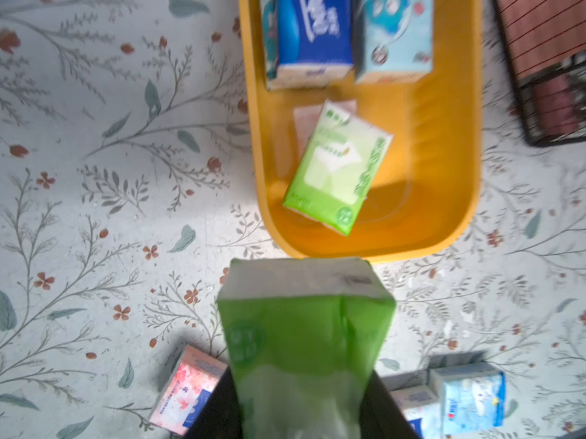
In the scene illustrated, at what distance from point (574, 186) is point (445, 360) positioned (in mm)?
231

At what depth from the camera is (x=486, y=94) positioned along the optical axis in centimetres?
24.4

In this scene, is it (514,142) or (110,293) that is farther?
(514,142)

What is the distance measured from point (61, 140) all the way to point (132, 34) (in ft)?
0.315

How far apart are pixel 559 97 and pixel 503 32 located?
0.079m

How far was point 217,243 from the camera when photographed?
218 mm

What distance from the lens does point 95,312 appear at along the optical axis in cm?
20.8

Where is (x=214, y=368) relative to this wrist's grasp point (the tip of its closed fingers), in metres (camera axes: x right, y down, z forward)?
(-0.067, 0.067, 0.112)

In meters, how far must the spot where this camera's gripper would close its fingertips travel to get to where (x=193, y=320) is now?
0.158

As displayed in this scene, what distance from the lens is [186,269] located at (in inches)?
8.51

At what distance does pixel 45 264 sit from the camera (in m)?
0.200

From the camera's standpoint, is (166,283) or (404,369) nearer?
(166,283)

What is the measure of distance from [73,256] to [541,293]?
0.467 metres

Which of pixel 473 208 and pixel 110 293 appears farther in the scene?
pixel 110 293

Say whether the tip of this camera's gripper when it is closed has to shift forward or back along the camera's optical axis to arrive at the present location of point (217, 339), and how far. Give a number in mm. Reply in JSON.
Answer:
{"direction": "forward", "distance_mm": 130}

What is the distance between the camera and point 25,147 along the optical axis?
19.1cm

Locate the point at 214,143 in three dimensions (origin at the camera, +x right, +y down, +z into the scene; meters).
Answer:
(-0.067, -0.061, 0.211)

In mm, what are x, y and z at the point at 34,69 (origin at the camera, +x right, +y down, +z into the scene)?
(-194, -106, 188)

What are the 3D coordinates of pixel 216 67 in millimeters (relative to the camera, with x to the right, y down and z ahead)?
(-64, -119, 206)

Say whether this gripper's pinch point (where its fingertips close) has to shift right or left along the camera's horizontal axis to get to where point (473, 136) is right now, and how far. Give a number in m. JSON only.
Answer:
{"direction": "right", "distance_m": 0.126}

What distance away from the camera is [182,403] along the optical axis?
0.639 ft

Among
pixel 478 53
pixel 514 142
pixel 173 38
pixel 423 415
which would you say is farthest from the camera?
pixel 514 142

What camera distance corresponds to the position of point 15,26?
0.602 feet

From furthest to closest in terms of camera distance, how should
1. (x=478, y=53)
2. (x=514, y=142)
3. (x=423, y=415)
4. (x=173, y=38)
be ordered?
(x=514, y=142), (x=423, y=415), (x=173, y=38), (x=478, y=53)

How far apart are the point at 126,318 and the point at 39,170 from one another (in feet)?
0.424

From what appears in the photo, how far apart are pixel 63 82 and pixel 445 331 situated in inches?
15.87

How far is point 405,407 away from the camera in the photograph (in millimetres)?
226
